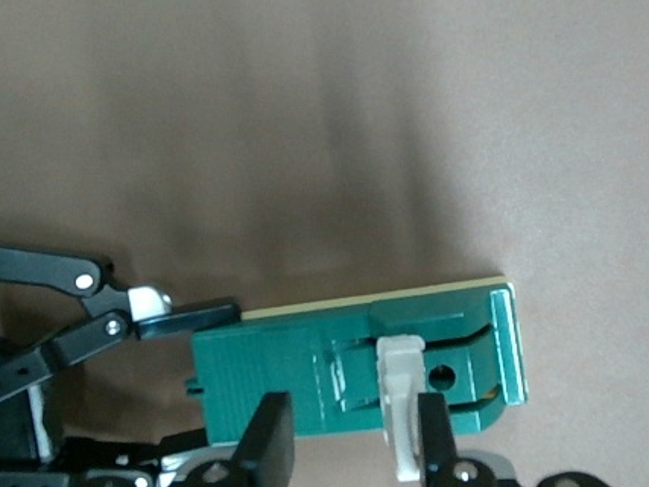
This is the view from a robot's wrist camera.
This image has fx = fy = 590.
**How far from the camera would you say the surface at (256, 432) is? Measure in cm.**
14cm, roughly.

**Estimate how far from the lens the surface at (598, 291) is. Measure in cm.**
Its depth is about 23cm.

**What's the depth of the surface at (107, 82) in this frame? Measure in cm.**
I'd estimate 25cm.

**distance camera the surface at (516, 96)
Measure in cm.**
About 22cm from the camera.

**Give me the depth of the surface at (348, 157). Measure in cm.**
Approximately 24cm.

**need distance the surface at (516, 96) to the surface at (256, 432)
Measure in cm.**
About 16cm apart.

